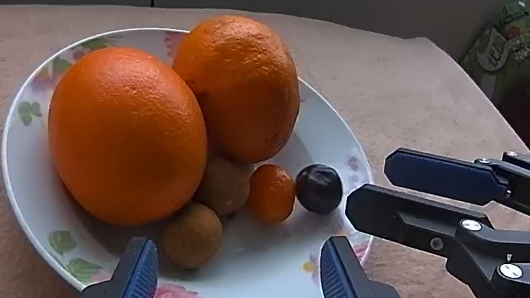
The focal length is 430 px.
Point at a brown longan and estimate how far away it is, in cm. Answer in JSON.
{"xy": [190, 235], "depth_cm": 16.7}
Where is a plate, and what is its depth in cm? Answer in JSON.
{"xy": [19, 155], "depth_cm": 15.8}
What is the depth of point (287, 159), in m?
0.234
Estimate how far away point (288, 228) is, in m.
0.204
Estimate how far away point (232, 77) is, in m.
0.181
